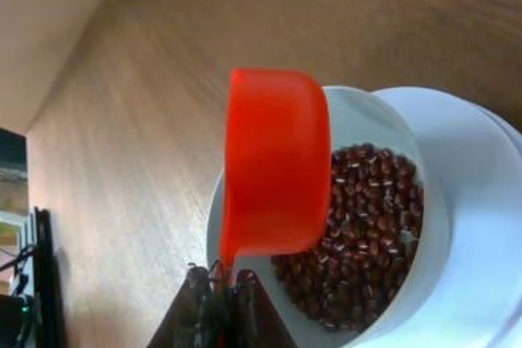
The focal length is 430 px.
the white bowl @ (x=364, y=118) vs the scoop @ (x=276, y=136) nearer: the scoop
